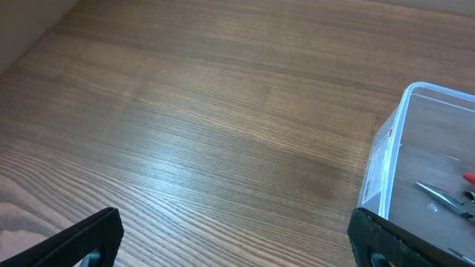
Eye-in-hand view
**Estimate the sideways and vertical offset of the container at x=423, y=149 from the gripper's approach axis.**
right 259 mm; down 93 mm

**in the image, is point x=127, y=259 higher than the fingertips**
no

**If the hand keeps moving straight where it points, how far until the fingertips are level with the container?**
around 219 mm

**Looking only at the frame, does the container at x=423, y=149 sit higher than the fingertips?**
yes

